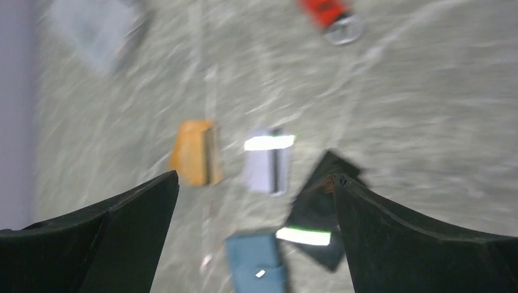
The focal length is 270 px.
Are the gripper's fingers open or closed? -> The gripper's fingers are open.
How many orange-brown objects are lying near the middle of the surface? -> There is one orange-brown object.
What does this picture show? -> A blurry view past two dark gripper fingers shows several small, mostly flat items scattered on a grey patterned surface.
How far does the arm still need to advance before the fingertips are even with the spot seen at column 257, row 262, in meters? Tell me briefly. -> Around 0.028 m forward.
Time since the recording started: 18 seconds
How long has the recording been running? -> 18 seconds
